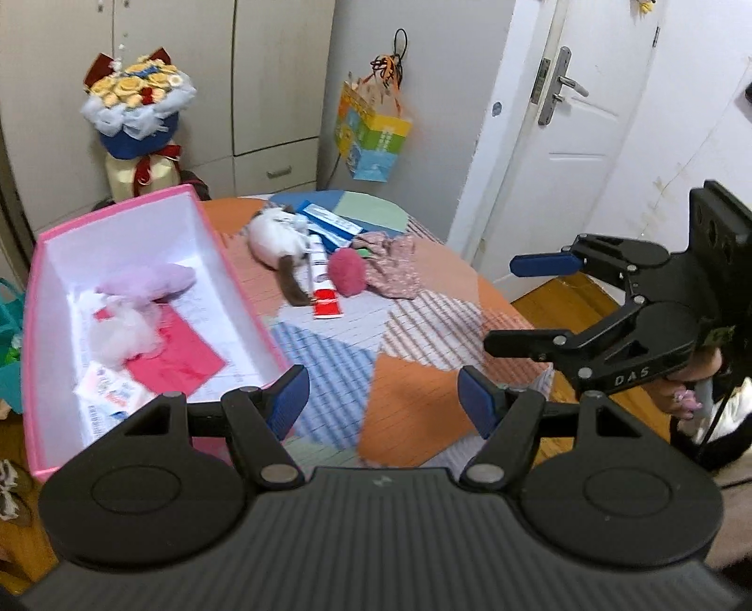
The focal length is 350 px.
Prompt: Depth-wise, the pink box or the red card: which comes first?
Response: The pink box.

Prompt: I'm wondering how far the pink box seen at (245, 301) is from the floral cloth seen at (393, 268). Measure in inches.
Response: About 8.4 in.

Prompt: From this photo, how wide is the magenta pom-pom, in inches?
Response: About 1.8 in.

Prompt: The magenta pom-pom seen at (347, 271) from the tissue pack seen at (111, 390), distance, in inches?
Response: About 11.3 in.

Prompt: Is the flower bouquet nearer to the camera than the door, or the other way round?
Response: The flower bouquet.

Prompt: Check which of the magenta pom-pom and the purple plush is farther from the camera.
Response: The magenta pom-pom.

